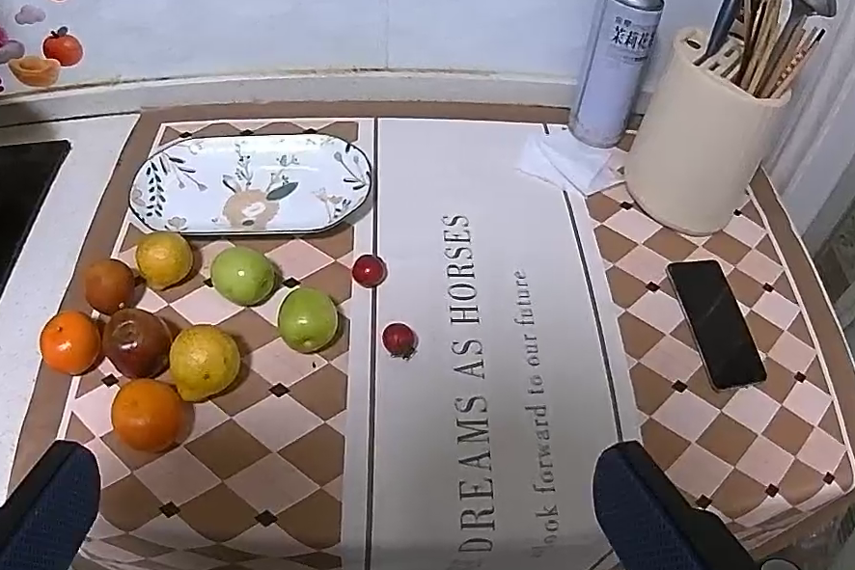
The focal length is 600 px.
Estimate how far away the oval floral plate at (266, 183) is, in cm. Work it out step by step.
Actual size: about 28.2 cm
Opposite edges: (130, 191), (371, 181)
Apparent size = sqrt((371 - 130)^2 + (191 - 181)^2) = 241 px
Depth = focal length * actual size / apparent size = 600 * 28.2 / 241 = 70.2 cm
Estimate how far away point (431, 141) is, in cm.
73.7
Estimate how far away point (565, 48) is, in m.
0.713
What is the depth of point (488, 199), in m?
0.674
